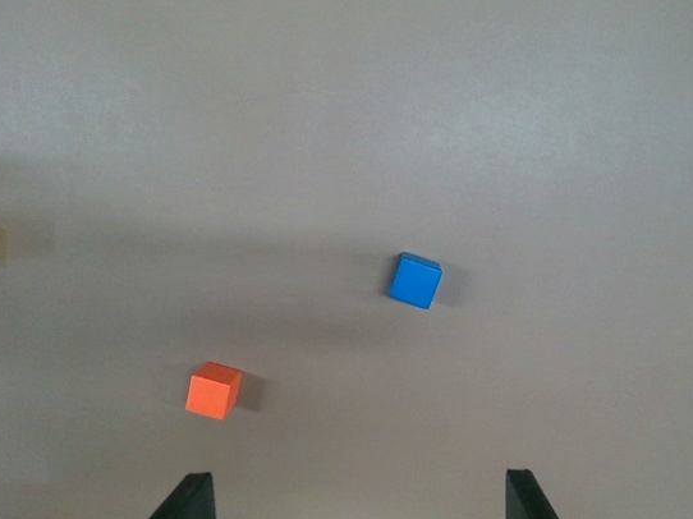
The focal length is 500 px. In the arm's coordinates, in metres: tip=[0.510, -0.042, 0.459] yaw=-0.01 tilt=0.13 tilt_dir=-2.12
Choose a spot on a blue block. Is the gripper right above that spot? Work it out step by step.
Blue block: pixel (417, 280)
Going straight down, the gripper lands at: (403, 268)
Gap right in the image ≈ 0.016 m
Gap up in the image ≈ -0.014 m
Image right, in the arm's axes = (cos(yaw), sin(yaw)) = (cos(-0.01), sin(-0.01)) = (1.000, -0.010)
Image up, in the arm's axes = (-sin(yaw), cos(yaw)) = (0.010, 1.000)
Move = gap right * image right + gap up * image up = 0.016 * (1.000, -0.010) + (-0.014) * (0.010, 1.000) = (0.016, -0.014) m
New position = tip + move = (0.510, -0.042) + (0.016, -0.014) = (0.526, -0.056) m
Distance to move = sqrt(0.016^2 + (-0.014)^2) = 0.021 m
Lined up (within 0.02 m)? 0.021 >= 0.02, so no
